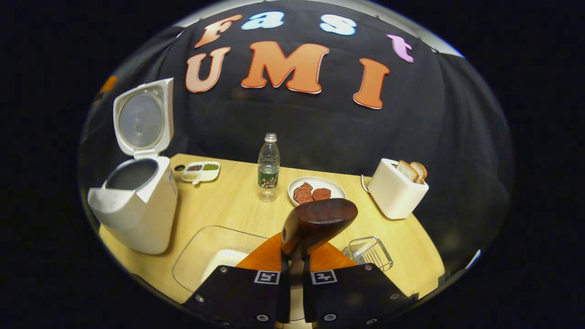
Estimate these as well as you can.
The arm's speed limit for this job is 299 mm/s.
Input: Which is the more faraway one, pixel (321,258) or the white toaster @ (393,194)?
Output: white toaster @ (393,194)
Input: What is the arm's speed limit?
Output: The arm's speed limit is 299 mm/s.
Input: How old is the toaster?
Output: I can't tell the toaster's age from the photo.
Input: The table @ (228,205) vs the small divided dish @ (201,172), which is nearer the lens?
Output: table
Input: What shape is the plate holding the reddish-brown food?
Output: Round
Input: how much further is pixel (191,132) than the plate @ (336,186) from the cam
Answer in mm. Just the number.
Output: 175
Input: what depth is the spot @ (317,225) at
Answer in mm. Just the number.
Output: 63
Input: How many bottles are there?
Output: There is one bottle.
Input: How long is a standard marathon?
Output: About 42.2 kilometres
